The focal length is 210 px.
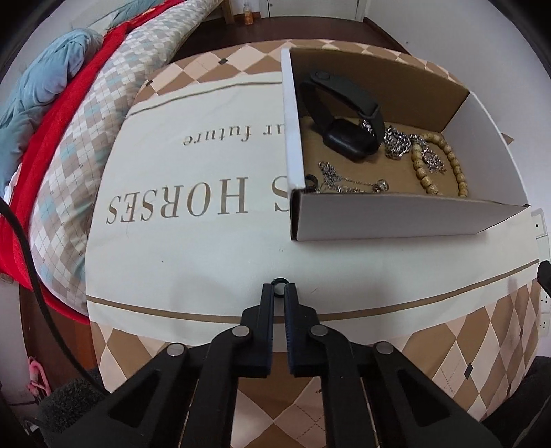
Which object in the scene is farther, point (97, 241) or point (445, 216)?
point (97, 241)

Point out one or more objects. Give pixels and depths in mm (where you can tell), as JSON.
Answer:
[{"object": "wooden bead bracelet", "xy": [455, 165]}, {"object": "small black ring", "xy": [280, 283]}, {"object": "thin necklace", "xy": [329, 174]}, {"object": "white cardboard box", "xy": [396, 217], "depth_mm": 94}, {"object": "black watch", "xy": [344, 138], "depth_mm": 148}, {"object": "printed tablecloth", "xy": [207, 248], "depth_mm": 143}]

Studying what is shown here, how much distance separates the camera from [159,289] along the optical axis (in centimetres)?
13.7

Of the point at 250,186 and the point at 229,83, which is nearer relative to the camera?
the point at 250,186

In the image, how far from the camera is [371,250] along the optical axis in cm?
13.6

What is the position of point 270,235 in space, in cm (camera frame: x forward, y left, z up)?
(14.3, 0.4, -0.1)

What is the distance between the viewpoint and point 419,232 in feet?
0.405

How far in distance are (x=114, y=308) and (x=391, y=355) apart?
0.648 ft

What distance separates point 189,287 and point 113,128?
0.308 meters

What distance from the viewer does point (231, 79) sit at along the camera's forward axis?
19.3cm

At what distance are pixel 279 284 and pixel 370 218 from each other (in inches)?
2.72

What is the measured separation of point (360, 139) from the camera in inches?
5.74

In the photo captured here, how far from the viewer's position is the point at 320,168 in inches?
6.03

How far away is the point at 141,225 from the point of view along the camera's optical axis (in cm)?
15.2

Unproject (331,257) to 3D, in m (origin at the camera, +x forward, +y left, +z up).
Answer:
(0.137, -0.036, -0.016)

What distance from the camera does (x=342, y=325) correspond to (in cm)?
12.4

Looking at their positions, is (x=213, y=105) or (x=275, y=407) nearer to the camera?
(x=275, y=407)

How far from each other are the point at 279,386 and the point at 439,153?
247 millimetres
